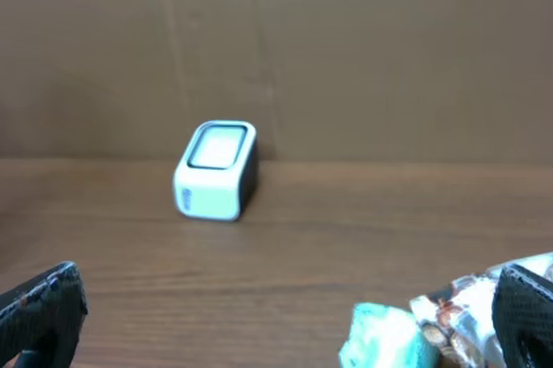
Operator: how far do I still have to push forward to be even with the teal packet at (387, 342)
Roughly is fine.
Robot: 6 inches
Operator: How far left/right must the TCP travel to sit in line with the teal packet at (387, 342)? Roughly is fine.
Robot: Right by 3 inches
Operator: In the tool frame, where vertically is the teal packet at (387, 342) compared with the gripper's line of pointing? Roughly is fine.
Robot: Down by 8 inches
